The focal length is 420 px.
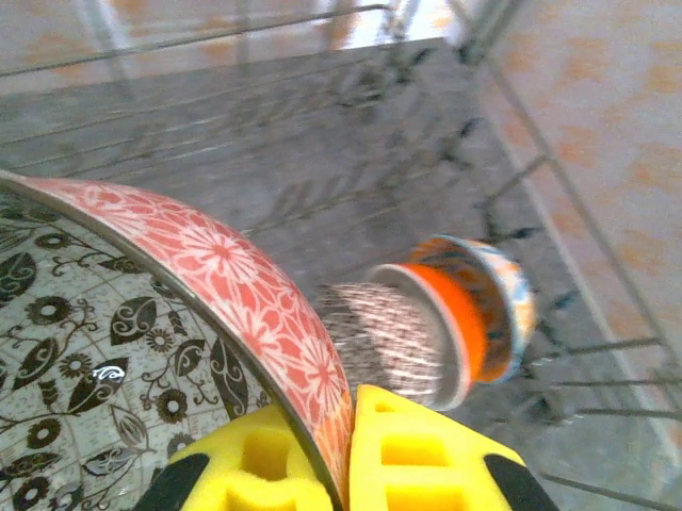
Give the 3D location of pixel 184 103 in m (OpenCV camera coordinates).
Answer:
(-0.168, -0.155, 0.433)

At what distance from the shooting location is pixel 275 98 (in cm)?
46.0

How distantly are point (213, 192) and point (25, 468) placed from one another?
0.316 m

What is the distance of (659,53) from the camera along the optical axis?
387 millimetres

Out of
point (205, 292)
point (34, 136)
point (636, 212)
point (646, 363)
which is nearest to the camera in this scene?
point (205, 292)

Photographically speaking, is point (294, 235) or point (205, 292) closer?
point (205, 292)

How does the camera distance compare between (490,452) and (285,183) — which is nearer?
(490,452)

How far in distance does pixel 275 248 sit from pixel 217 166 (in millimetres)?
104

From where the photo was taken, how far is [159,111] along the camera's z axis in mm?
425

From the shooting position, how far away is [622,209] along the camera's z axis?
46.1 cm

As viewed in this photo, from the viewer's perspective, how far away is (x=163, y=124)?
0.420 meters

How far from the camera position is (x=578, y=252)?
53.0 centimetres

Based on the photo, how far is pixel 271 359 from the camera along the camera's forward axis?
0.062 m

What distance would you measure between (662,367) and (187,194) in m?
0.550

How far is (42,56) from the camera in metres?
0.379

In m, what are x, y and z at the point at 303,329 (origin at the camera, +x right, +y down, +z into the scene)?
(-0.008, 0.014, 0.074)

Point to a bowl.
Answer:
[214, 277]

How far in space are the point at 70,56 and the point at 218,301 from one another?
17.71 inches
